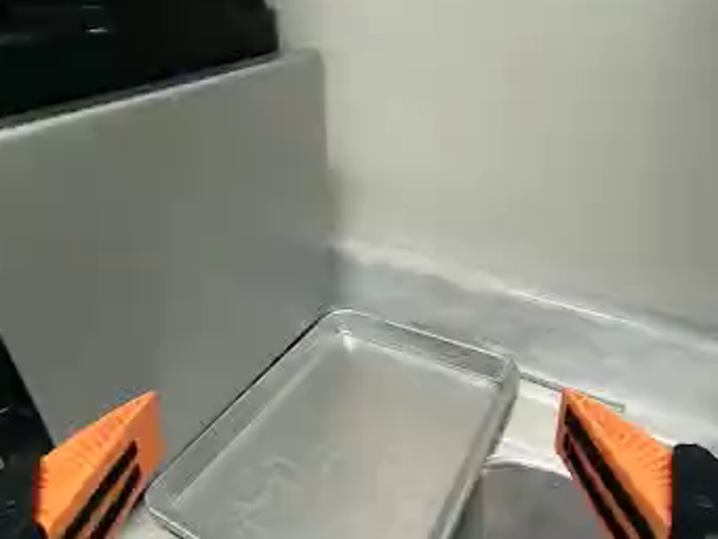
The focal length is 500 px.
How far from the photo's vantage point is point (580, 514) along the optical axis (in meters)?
0.46

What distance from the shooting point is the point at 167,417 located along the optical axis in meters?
0.41

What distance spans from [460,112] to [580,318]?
24.5 cm

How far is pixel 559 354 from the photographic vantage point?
21.41 inches

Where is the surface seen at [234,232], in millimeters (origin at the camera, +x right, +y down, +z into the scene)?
(-106, -30, 430)

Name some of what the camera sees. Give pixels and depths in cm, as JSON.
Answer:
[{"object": "shallow metal tray", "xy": [335, 470], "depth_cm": 45.0}]

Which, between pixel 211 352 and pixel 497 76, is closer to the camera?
pixel 211 352

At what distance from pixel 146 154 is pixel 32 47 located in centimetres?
8.1

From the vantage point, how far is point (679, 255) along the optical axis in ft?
1.54

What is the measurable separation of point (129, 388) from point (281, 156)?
0.23 metres

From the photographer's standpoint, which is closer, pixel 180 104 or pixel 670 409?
pixel 180 104

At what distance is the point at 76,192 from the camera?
29.2 cm

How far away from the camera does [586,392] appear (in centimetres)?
53.8

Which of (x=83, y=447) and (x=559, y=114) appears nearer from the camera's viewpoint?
(x=83, y=447)

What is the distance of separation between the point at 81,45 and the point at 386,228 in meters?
0.38

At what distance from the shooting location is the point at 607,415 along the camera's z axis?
15.5 centimetres

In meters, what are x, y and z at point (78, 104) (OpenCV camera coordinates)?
(-0.165, -0.097, 0.299)

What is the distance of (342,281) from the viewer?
641 millimetres
